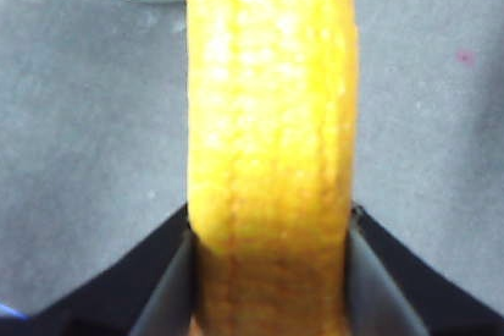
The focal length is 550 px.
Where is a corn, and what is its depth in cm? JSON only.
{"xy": [271, 0], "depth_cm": 10.0}
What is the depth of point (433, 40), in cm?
37.1
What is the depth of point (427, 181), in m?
0.343
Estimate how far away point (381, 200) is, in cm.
34.4
